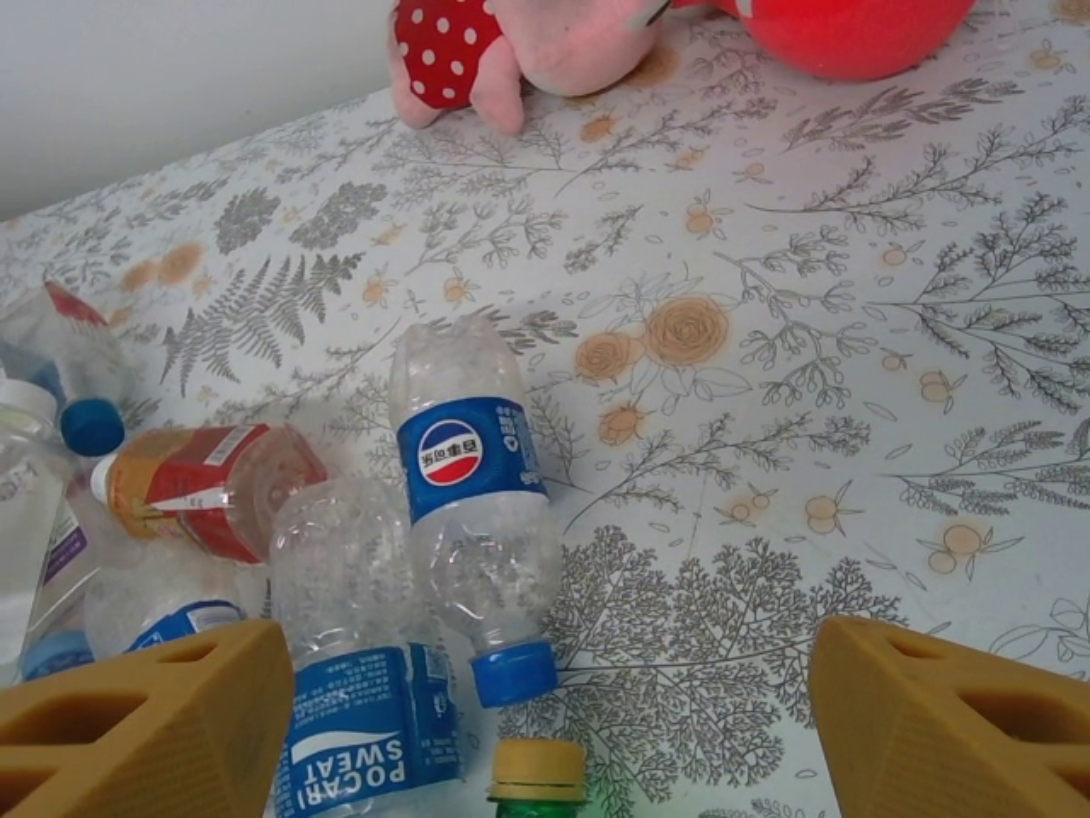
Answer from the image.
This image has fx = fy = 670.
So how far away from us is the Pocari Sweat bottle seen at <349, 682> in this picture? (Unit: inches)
I'd say 8.9 inches.

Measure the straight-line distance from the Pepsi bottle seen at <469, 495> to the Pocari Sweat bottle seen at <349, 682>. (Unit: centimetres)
Somewhere around 7.5 centimetres.

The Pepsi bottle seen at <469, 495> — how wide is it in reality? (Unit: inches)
I'd say 2.1 inches.

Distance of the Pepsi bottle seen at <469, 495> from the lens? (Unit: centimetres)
It's about 25.1 centimetres away.

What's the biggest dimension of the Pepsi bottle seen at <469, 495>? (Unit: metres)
0.148 metres end to end.

